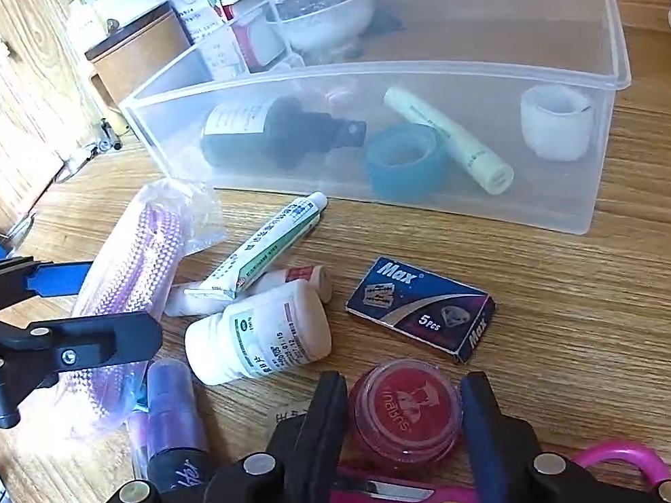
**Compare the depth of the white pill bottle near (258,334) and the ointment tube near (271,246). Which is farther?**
The ointment tube is the farther one.

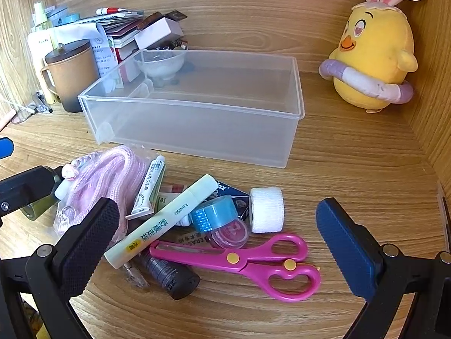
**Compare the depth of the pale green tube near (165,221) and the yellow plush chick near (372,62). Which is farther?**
The yellow plush chick is the farther one.

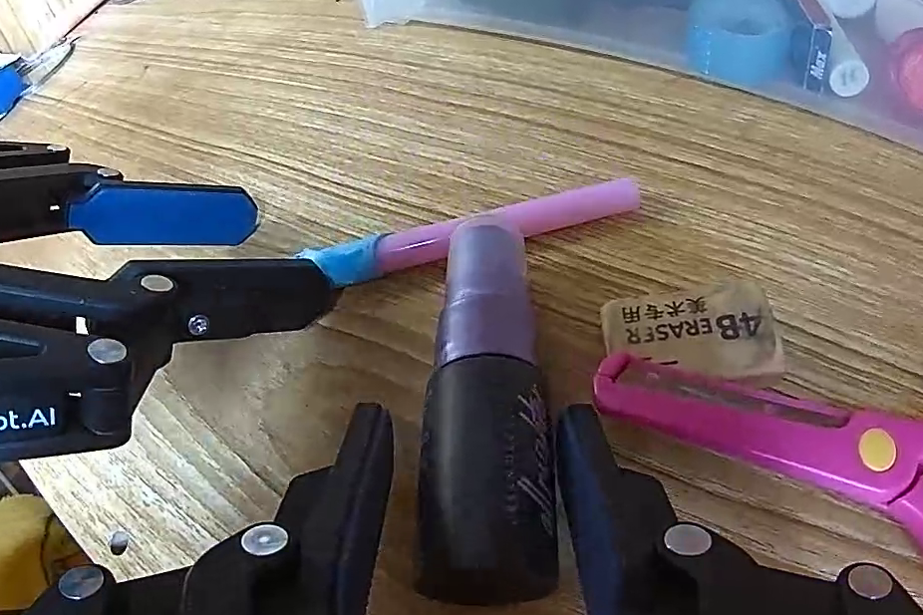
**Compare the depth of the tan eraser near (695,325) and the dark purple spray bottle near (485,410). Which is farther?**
The tan eraser is the farther one.

